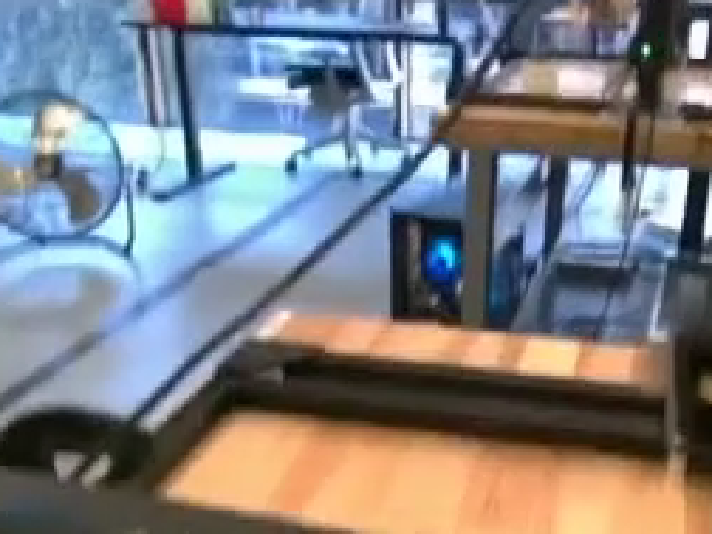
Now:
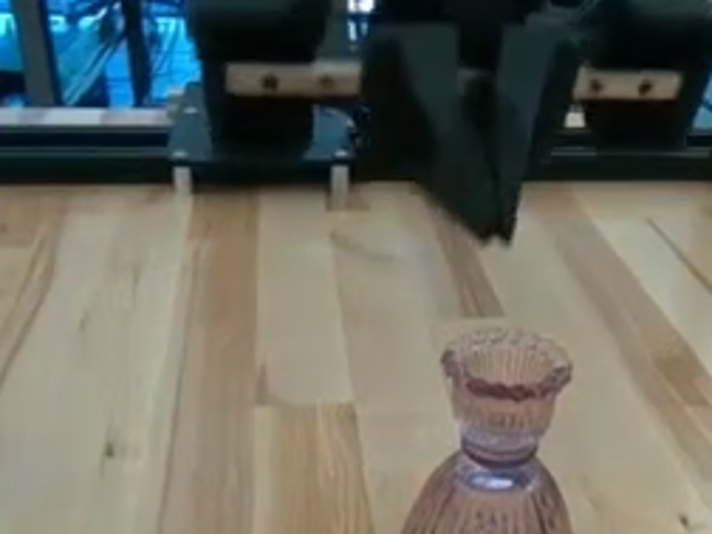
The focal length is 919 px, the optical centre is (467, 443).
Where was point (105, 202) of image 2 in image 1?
[595, 478]
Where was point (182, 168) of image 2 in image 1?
[677, 454]
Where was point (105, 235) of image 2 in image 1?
[600, 532]
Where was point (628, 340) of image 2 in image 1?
out of view
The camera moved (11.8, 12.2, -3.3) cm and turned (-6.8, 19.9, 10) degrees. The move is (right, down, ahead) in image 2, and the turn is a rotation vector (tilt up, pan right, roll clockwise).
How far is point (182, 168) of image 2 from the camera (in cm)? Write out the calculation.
Same point in image 1: (677, 454)
Lens distortion: small
Corrected for the turn = (677, 454) rotated by (6.8, -19.9, -10) degrees = (344, 336)
Parallax in y = 336 - 168 = 168 px
Pixels from centre = 336 - 443 = -107 px
Depth = (focal length * move down - pixels from centre * move ahead) / parallax = (919 * 12.2 - (-107) * (-3.3)) / 168 = (11211.8 - 353.1) / 168 = 10858.7 / 168 = 64.6 cm
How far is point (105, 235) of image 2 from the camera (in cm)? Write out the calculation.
Same point in image 1: (600, 532)
Lens distortion: small
Corrected for the turn = (600, 532) rotated by (6.8, -19.9, -10) degrees = (283, 426)
Parallax in y = 426 - 235 = 191 px
Pixels from centre = 426 - 443 = -17 px
Depth = (focal length * move down - pixels from centre * move ahead) / parallax = (919 * 12.2 - (-17) * (-3.3)) / 191 = (11211.8 - 56.1) / 191 = 11155.7 / 191 = 58.4 cm
